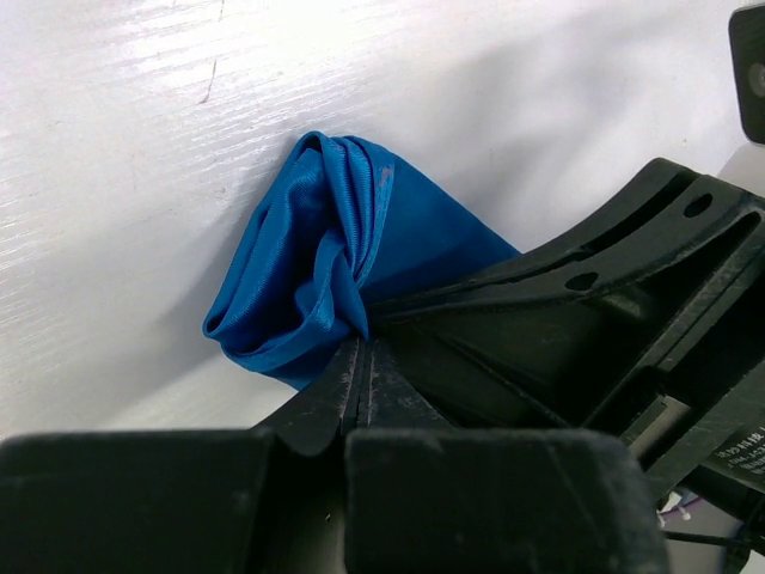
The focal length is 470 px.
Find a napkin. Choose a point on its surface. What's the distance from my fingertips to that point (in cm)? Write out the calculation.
Where the fingertips would meet: pixel (367, 344), depth ≈ 14.9 cm
Napkin: pixel (313, 256), depth ≈ 14.3 cm
Forward = object depth − fingertip depth = 14.3 − 14.9 = -0.6 cm
Right of the fingertips ≈ -1.6 cm
Down from the fingertips ≈ -2.8 cm
Straight-line distance = √(forward² + right² + down²) = √((-0.6)² + (-1.6)² + (-2.8)²) = 3.3 cm
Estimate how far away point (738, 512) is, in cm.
40.8
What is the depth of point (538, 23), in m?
0.190
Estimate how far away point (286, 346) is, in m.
0.134
